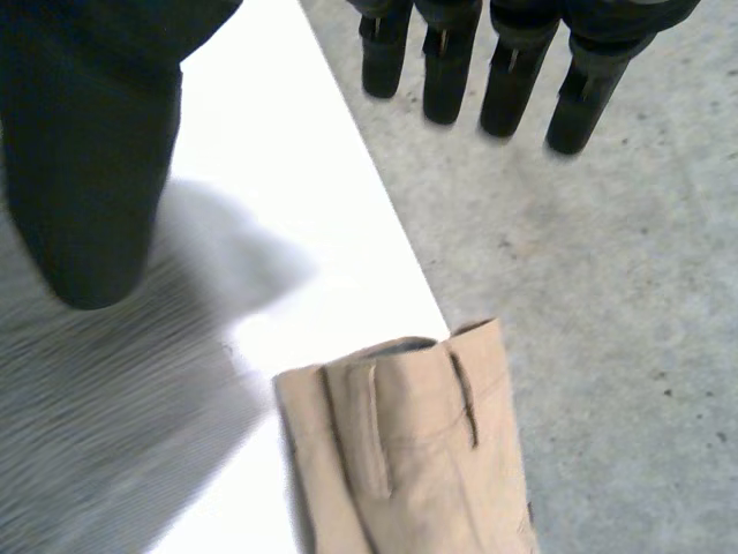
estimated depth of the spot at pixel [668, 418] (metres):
0.527
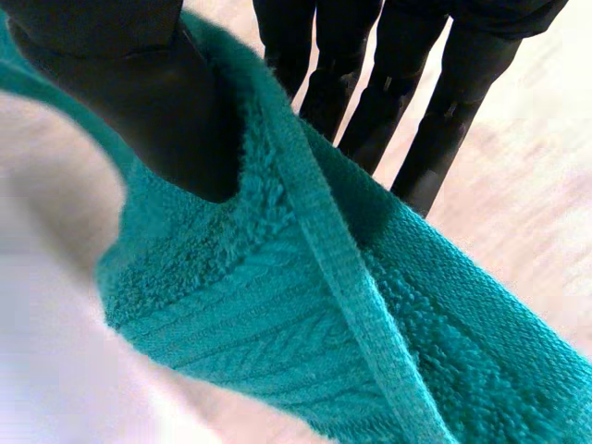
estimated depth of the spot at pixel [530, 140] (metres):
0.519
